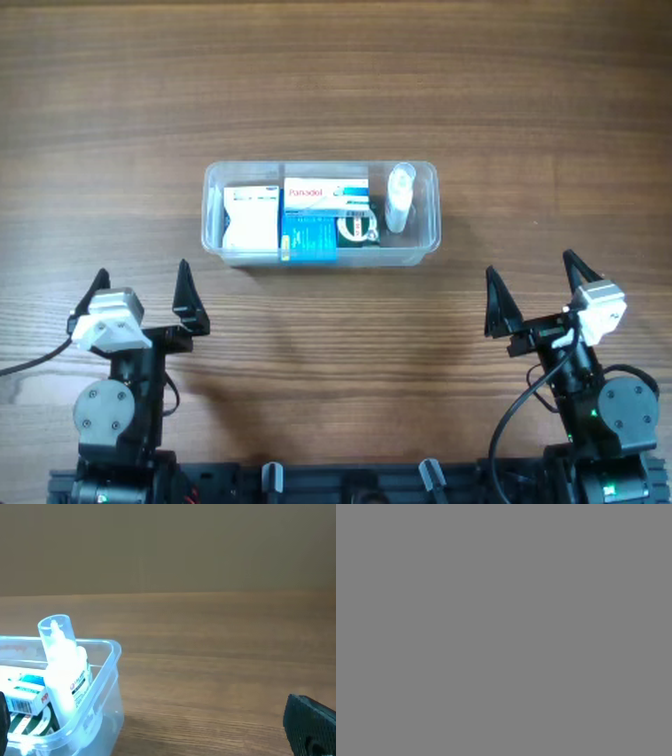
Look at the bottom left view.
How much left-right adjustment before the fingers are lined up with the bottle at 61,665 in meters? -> left: 0.089
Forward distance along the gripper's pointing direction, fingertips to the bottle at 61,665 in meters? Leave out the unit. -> 0.150
